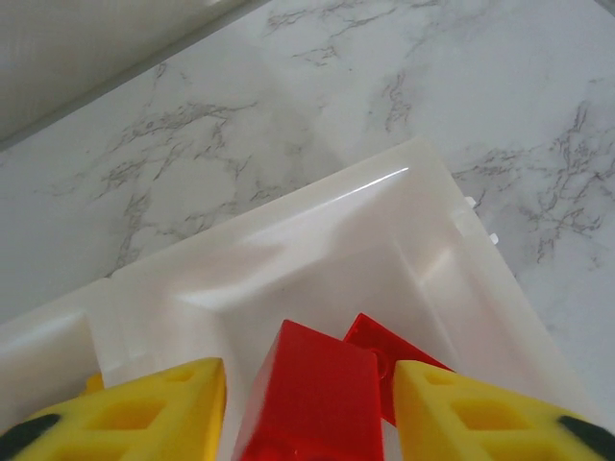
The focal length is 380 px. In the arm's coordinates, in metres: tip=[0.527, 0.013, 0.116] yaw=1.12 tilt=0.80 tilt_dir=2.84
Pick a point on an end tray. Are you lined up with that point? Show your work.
End tray: at (317, 206)
Where the gripper would land if lowered straight down: (309, 379)
Gap right in the image ≈ 0.001 m
Gap up in the image ≈ 0.054 m
Image right, in the arm's axes = (cos(yaw), sin(yaw)) = (cos(1.12), sin(1.12)) = (0.436, 0.900)
Image up, in the arm's axes = (-sin(yaw), cos(yaw)) = (-0.900, 0.436)
Move = gap right × image right + gap up × image up = 0.001 × (0.436, 0.900) + 0.054 × (-0.900, 0.436) = (-0.048, 0.024) m
Goal = tip + move = (0.527, 0.013) + (-0.048, 0.024) = (0.479, 0.037) m
Length of the move = √((-0.048)² + 0.024²) = 0.054 m
Lined up (within 0.02 m)? 0.054 ≥ 0.02, so no
